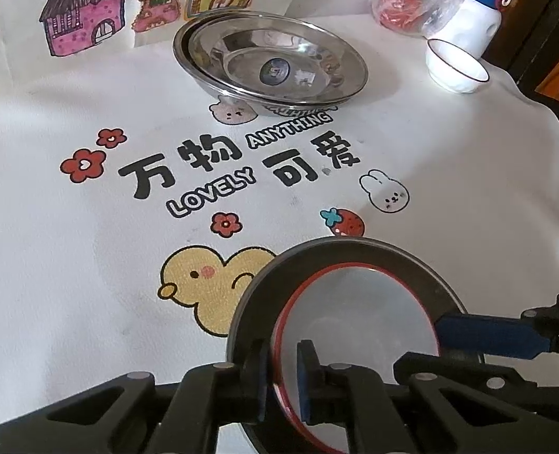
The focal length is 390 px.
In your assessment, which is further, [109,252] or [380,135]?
[380,135]

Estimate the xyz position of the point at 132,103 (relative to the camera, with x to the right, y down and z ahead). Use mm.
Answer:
(-115, -99, 283)

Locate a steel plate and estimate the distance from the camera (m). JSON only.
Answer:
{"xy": [390, 251], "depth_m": 0.187}

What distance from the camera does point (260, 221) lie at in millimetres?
247

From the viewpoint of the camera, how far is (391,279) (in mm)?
168

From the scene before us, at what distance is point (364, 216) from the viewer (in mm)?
271

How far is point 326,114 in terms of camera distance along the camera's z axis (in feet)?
1.082

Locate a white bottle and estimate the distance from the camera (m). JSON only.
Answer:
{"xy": [479, 13], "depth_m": 0.436}

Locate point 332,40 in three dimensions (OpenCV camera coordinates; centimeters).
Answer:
(5.2, -18.5, 35.4)

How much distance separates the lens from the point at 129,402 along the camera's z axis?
0.078m

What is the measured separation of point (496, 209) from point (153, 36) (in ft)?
1.178

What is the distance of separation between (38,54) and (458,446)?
36.7cm

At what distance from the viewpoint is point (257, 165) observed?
27.4cm

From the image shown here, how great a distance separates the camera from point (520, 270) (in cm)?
28.4

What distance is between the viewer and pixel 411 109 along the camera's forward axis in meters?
0.374

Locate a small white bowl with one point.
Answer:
(455, 65)

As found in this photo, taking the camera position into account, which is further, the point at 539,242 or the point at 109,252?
the point at 539,242

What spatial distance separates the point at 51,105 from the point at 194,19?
155 mm

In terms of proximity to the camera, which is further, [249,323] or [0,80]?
[0,80]

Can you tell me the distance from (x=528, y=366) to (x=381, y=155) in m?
0.206
